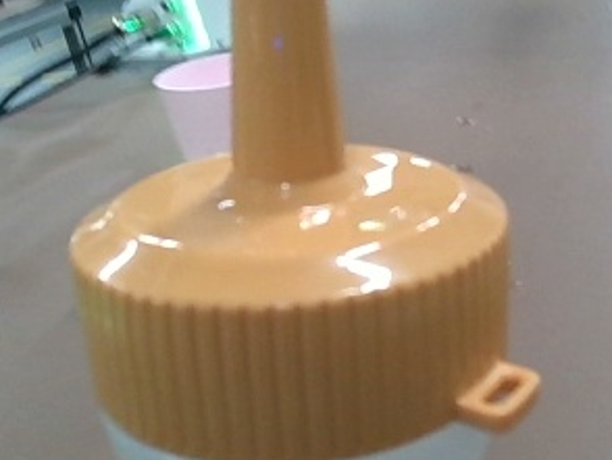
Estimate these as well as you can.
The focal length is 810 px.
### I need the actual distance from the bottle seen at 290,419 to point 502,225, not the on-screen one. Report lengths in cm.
I'd say 3.0 centimetres.

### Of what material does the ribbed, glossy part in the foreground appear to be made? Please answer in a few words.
Glossy moulded plastic

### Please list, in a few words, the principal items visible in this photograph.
Squeeze bottle with nozzle cap, pink cup, cables, tabletop

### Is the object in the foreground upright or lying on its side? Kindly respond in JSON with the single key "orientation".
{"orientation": "upright"}

